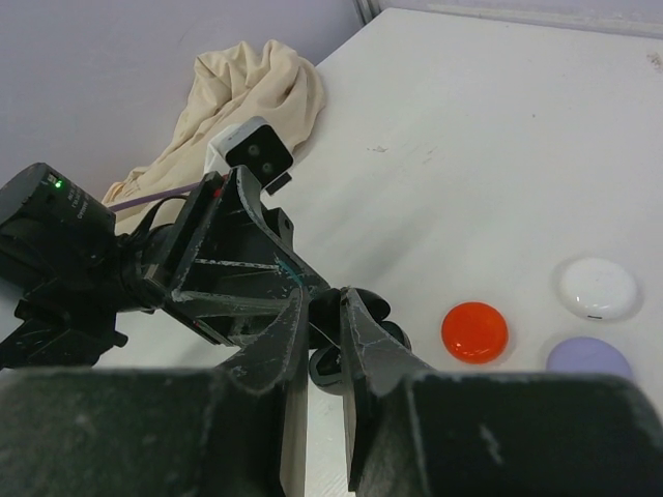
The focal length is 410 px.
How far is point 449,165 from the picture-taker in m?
0.439

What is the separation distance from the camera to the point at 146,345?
1.505ft

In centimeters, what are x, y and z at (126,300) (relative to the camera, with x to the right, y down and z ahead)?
(-13.8, 3.4, 27.1)

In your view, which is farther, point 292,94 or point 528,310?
point 292,94

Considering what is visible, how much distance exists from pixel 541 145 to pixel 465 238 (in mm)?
132

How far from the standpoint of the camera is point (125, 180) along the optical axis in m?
0.628

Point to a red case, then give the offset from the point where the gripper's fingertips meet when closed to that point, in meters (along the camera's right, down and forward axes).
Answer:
[474, 331], offset (0.110, 0.045, 0.154)

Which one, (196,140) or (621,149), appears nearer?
(621,149)

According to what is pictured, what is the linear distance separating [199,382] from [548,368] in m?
0.295

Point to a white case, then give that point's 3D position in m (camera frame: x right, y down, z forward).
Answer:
[596, 287], at (0.190, 0.027, 0.288)

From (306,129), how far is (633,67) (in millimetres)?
374

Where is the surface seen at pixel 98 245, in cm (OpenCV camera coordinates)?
(-14.6, -0.2, 25.2)

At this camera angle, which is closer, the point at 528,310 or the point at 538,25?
the point at 528,310

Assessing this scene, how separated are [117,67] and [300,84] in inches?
10.54

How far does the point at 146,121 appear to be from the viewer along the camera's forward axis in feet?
2.080

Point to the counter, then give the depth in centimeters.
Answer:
(466, 155), 43.6 centimeters

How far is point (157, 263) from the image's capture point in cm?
21.7

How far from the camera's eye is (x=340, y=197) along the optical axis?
47.5cm

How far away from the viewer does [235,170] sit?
10.03 inches

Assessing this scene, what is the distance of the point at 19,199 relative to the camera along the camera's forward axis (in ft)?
0.733
